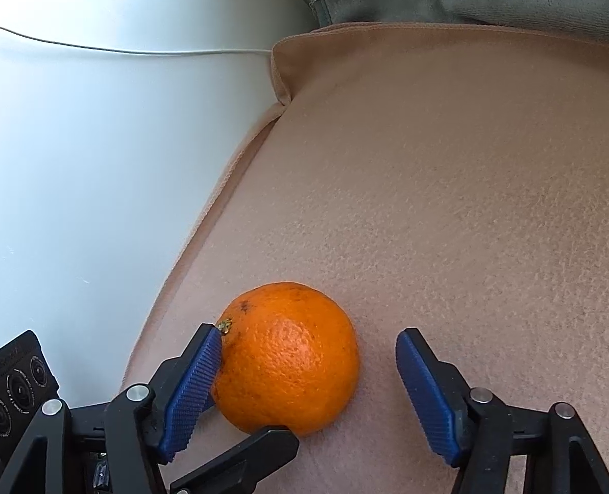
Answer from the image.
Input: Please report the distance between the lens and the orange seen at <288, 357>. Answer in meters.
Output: Around 0.107 m.
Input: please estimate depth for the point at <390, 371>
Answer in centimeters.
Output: I'd say 12.3 cm.
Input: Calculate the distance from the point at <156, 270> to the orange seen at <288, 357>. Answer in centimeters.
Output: About 19.5 cm.
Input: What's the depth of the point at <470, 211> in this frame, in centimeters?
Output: Looks like 12.8 cm.
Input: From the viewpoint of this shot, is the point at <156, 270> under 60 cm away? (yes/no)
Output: yes
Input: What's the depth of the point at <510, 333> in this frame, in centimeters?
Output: It's about 9.8 cm away.
